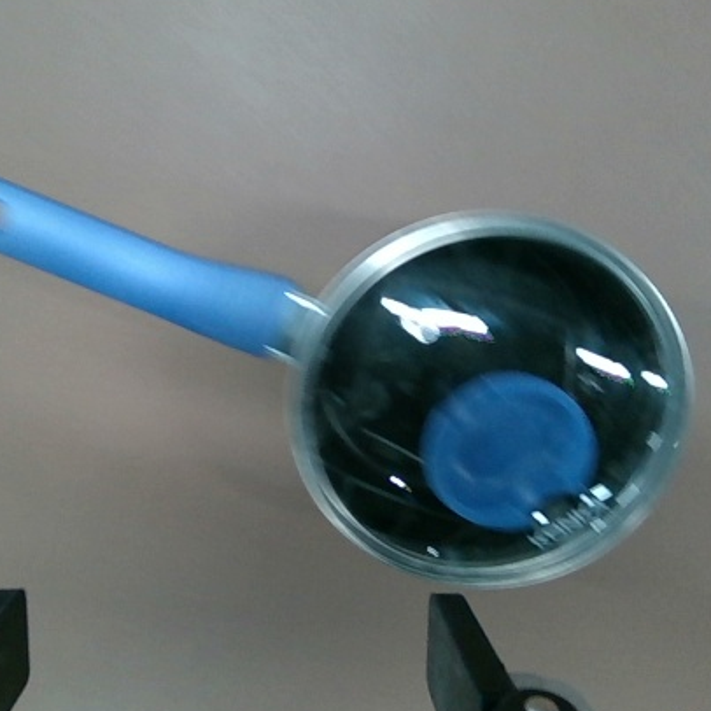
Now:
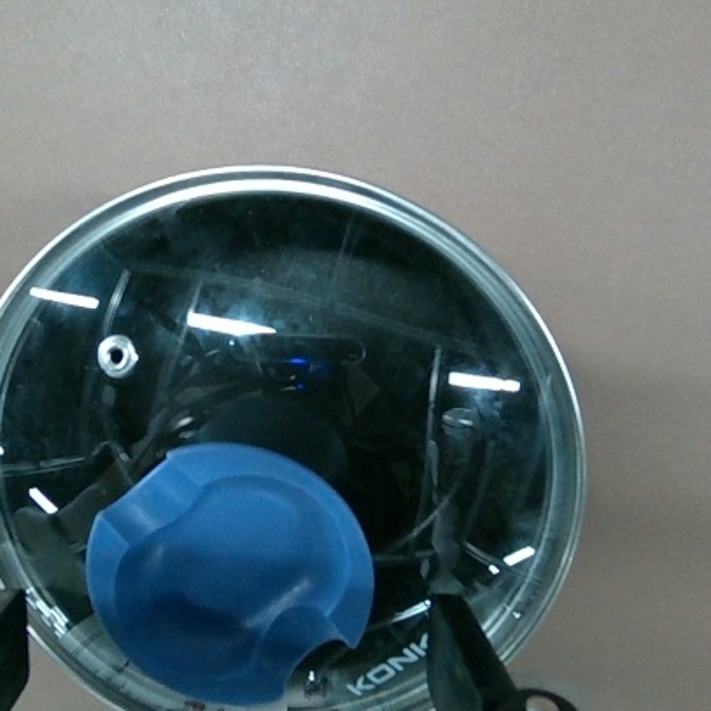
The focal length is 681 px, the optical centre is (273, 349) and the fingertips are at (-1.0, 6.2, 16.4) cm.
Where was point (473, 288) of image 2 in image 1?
[625, 293]
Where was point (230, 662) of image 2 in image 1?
[501, 501]
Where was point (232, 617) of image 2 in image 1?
[508, 474]
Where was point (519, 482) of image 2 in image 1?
[648, 412]
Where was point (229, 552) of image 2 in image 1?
[514, 435]
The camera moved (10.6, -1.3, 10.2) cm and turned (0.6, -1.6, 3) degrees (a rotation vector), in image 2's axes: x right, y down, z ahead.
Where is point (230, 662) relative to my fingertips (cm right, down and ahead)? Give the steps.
Match in image 1: (501, 501)
Lens distortion: small
Without the rotation = (501, 501) rotated by (-0.6, 1.6, -3) degrees = (531, 497)
Disparity in x = 531 - 230 = 301 px
Pixels from centre = 531 - 273 = 258 px
Depth = (focal length · move right - pixels from centre · move ahead) / disparity = (681 · 10.6 - 258 · 10.2) / 301 = (7218.6 - 2631.6) / 301 = 4587 / 301 = 15.2 cm
Right of the camera = (x - centre x) · depth / focal length = (230 - 273) · 15.2 / 681 = -1.0 cm
Down from the camera = (y - centre y) · depth / focal length = (662 - 349) · 15.2 / 681 = 7.0 cm
Offset = (right, down, depth) - fingertips = (-1.0, 7.0, 15.2) - (-1.0, 6.2, 16.4) = (0.0, 0.8, -1.2) cm
If I closed now, would that point be between the fingertips? yes
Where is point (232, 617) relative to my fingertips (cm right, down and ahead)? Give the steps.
Match in image 1: (508, 474)
Lens distortion: small
Without the rotation = (508, 474) rotated by (-0.6, 1.6, -3) degrees = (536, 470)
Disparity in x = 536 - 232 = 304 px
Pixels from centre = 536 - 273 = 263 px
Depth = (focal length · move right - pixels from centre · move ahead) / disparity = (681 · 10.6 - 263 · 10.2) / 304 = (7218.6 - 2682.6) / 304 = 4536 / 304 = 14.9 cm
Right of the camera = (x - centre x) · depth / focal length = (232 - 273) · 14.9 / 681 = -0.9 cm
Down from the camera = (y - centre y) · depth / focal length = (617 - 349) · 14.9 / 681 = 5.9 cm
Offset = (right, down, depth) - fingertips = (-0.9, 5.9, 14.9) - (-1.0, 6.2, 16.4) = (0.1, -0.3, -1.5) cm
If I closed now, would that point be between the fingertips? yes
